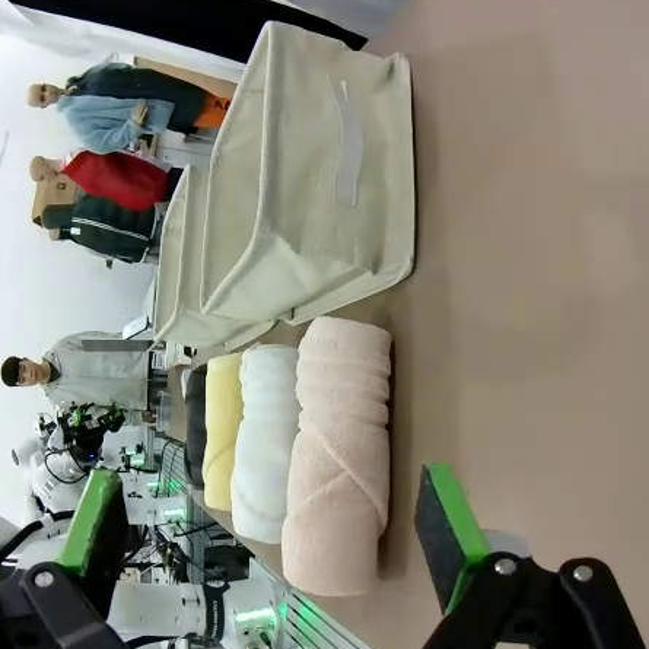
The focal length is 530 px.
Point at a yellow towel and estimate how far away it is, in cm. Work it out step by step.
Pixel: (223, 382)
Endpoints: (219, 509), (225, 356)
Size in pixels = sqrt((225 - 219)^2 + (509 - 356)^2) = 153 px
Real size ≈ 20.9 cm
Depth = focal length * real size / size in pixels = 530 * 20.9 / 153 = 72.4 cm
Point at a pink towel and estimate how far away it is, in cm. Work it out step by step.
Pixel: (340, 465)
Endpoints: (328, 596), (353, 323)
Size in pixels = sqrt((353 - 328)^2 + (596 - 323)^2) = 274 px
Real size ≈ 21.6 cm
Depth = focal length * real size / size in pixels = 530 * 21.6 / 274 = 41.8 cm
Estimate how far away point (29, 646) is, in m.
0.089
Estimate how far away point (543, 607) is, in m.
0.091
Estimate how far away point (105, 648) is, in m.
0.075
